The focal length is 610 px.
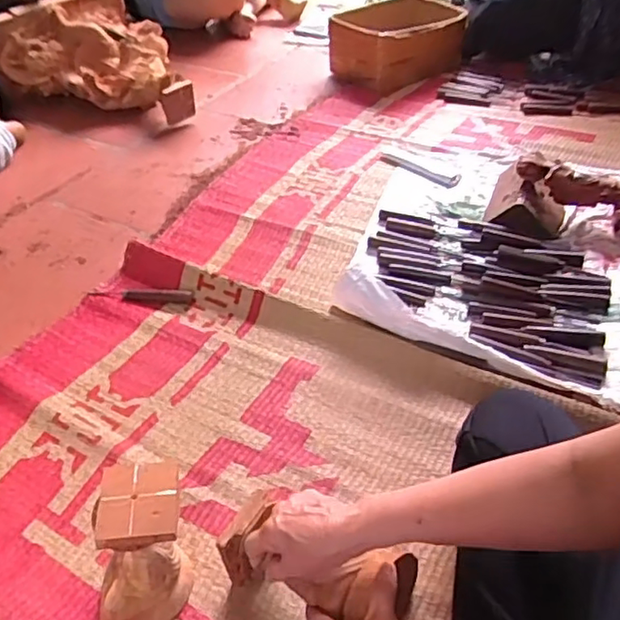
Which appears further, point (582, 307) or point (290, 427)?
point (582, 307)

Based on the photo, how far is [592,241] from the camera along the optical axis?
3.399 feet

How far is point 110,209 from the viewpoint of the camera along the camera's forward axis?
123.5 centimetres

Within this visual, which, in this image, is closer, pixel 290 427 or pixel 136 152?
pixel 290 427

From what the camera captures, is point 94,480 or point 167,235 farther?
point 167,235

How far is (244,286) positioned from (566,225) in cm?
58.8

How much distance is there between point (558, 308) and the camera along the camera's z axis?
91.4cm

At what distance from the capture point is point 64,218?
3.992 feet

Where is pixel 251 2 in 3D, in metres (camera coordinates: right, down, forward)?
(-0.185, -0.973, 1.915)

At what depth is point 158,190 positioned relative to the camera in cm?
125.9

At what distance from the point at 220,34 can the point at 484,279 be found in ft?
4.66

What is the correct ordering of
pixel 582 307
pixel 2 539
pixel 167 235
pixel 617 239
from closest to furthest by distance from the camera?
pixel 2 539, pixel 582 307, pixel 617 239, pixel 167 235

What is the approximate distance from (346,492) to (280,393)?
18.2cm

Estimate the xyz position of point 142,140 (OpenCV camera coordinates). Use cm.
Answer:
(-39.8, -40.2, 144.4)

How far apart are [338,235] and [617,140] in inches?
25.98

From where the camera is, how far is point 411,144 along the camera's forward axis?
134.4 cm

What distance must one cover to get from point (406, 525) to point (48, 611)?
0.40 meters

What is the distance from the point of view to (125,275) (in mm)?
1054

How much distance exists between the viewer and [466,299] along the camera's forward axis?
0.95m

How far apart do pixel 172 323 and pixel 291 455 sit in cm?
31.6

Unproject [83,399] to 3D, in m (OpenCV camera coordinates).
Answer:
(-0.319, 0.126, 0.863)

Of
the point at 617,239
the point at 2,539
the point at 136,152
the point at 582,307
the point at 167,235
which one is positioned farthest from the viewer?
the point at 136,152

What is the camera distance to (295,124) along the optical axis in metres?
1.45
